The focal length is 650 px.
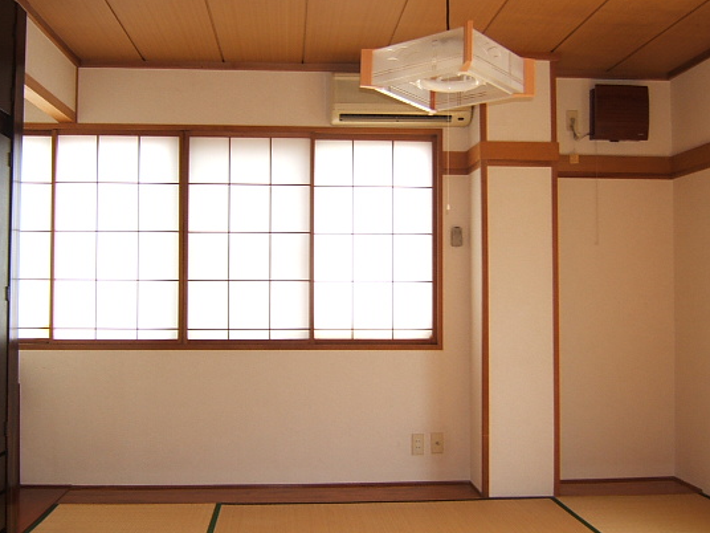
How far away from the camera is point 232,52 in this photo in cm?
421

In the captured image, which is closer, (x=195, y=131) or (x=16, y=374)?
(x=16, y=374)

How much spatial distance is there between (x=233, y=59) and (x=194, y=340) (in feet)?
6.27

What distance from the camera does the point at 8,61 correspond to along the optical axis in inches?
124

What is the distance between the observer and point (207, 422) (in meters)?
4.31

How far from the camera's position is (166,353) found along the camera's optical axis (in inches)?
170

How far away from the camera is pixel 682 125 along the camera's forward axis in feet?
15.0

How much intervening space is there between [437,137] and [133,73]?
2.12 metres

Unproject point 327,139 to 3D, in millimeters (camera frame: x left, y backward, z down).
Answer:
(190, -4529, -878)

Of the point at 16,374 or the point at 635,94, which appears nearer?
the point at 16,374

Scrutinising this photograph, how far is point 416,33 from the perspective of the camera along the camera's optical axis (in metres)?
3.93

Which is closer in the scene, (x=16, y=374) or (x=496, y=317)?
(x=16, y=374)

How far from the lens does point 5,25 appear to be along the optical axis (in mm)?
3082

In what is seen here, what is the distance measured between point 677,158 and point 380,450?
288 cm

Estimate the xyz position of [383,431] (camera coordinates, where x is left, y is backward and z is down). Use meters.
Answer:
(-0.19, -4.42, 1.13)

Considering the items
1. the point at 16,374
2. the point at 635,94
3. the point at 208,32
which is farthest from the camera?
the point at 635,94

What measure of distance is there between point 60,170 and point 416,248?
2.51 m

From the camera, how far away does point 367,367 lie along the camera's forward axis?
4424 millimetres

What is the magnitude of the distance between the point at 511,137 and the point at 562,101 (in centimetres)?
68

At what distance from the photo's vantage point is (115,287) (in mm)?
4375

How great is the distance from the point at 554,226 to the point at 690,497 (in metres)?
1.93

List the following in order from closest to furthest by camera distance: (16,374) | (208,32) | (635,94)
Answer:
(16,374) → (208,32) → (635,94)

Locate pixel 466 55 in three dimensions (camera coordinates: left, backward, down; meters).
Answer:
(-0.35, -2.04, -0.65)
